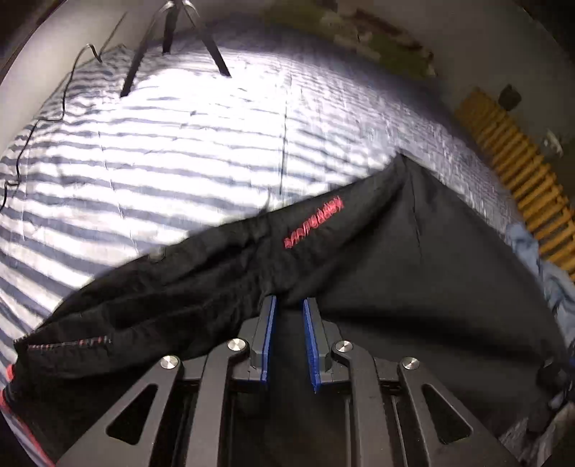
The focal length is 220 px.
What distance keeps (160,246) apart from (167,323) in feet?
0.163

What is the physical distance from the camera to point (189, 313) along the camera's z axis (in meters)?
0.105

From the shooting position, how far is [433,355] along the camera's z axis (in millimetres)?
107

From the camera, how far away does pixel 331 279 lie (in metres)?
0.128

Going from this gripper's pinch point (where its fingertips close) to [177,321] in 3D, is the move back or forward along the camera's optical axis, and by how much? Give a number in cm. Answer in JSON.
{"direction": "back", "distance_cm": 3.0}

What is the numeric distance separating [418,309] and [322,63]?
567 millimetres

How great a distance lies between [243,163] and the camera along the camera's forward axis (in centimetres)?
17.0

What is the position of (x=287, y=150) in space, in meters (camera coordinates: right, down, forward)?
(-0.002, -0.087, 0.192)

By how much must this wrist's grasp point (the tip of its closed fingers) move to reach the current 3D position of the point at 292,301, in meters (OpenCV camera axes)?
(0.002, -0.003, -0.007)

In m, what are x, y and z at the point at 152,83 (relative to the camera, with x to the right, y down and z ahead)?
(-0.186, -0.219, 0.198)

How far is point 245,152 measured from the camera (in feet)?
0.578

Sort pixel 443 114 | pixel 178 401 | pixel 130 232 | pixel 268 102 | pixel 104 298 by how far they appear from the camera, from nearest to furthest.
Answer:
pixel 178 401 → pixel 104 298 → pixel 130 232 → pixel 268 102 → pixel 443 114

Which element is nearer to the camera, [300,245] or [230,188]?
[300,245]

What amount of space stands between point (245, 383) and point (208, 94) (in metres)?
0.279

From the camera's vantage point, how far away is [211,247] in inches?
4.84

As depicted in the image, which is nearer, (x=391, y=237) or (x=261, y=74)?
(x=391, y=237)

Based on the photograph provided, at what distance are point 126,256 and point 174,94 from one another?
0.682 ft

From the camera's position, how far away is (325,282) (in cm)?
12.7

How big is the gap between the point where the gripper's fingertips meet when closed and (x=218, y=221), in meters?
0.070

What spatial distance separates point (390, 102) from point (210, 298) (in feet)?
1.704

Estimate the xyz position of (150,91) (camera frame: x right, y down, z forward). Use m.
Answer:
(-0.174, -0.193, 0.189)

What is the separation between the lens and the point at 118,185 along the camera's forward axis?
0.422ft

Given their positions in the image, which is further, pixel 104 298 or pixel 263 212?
pixel 263 212

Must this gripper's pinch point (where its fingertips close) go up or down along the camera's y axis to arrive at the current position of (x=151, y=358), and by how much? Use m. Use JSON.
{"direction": "down", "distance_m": 0.022}

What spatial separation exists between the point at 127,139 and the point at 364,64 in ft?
2.800

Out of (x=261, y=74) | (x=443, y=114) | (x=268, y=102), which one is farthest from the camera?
(x=443, y=114)

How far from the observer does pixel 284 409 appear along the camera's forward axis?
8.7 centimetres
